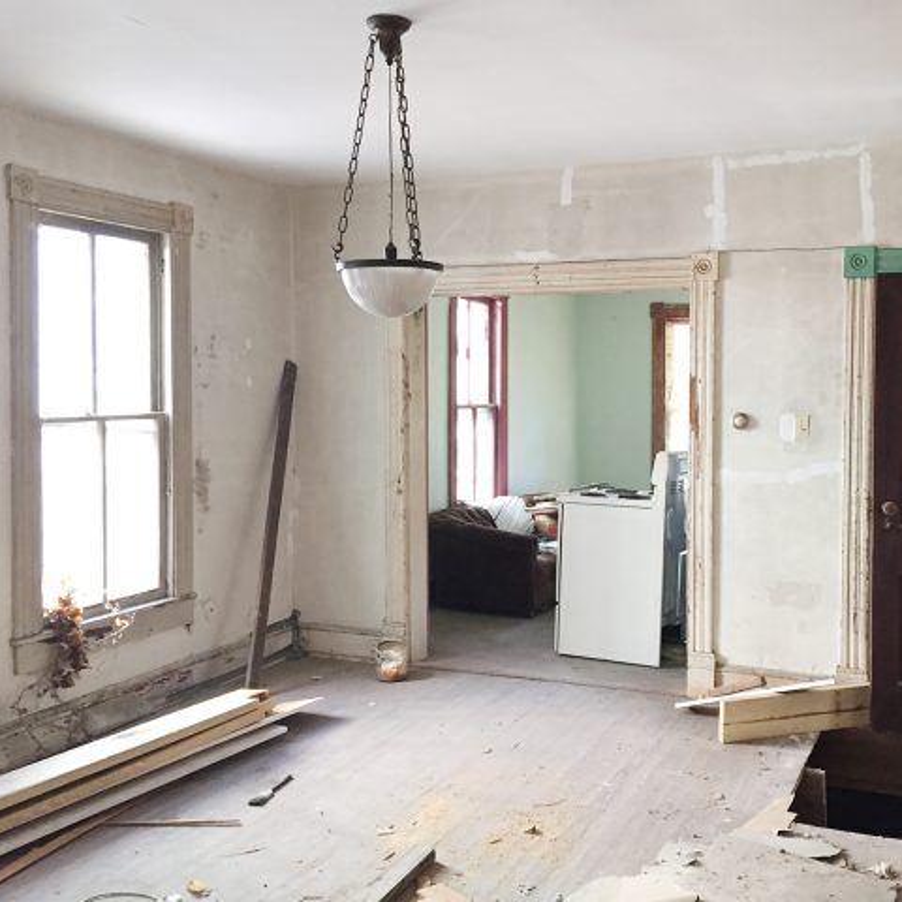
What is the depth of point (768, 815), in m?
3.888
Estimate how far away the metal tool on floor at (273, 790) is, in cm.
416.2
